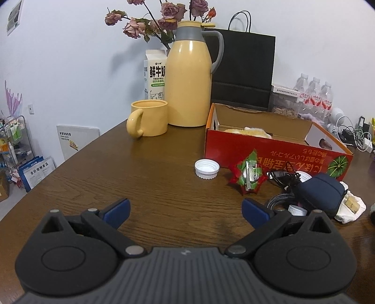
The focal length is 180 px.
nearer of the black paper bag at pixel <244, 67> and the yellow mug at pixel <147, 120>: The yellow mug.
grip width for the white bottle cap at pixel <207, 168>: 4 centimetres.
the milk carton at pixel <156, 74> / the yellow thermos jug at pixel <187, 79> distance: 16 centimetres.
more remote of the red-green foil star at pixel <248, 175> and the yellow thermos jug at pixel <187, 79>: The yellow thermos jug.
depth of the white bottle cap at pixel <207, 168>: 28 centimetres.
